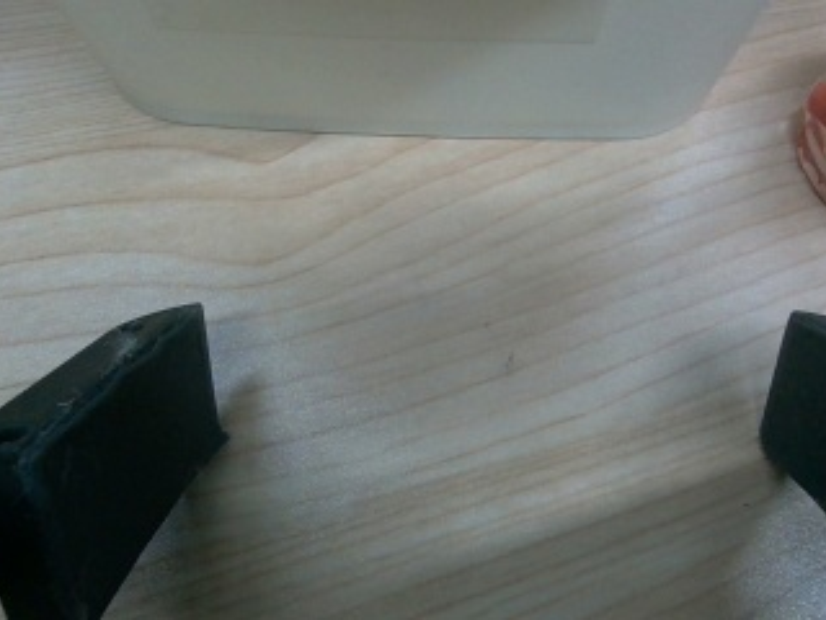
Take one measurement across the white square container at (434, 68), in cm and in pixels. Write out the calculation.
Physical span ≈ 12.0 cm
Opposite edges: (109, 68), (721, 68)
Span in the image = 721 - 109 = 612 px
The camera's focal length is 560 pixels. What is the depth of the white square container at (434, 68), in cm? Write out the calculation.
Distance = focal length · physical span / span in the image = 560 · 12.0 / 612 = 11.0 cm
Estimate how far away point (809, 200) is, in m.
0.115
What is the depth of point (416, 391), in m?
0.099
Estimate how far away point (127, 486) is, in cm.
6.4
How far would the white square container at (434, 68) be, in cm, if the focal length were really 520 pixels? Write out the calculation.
Distance = focal length · physical span / span in the image = 520 · 12.0 / 612 = 10.2 cm
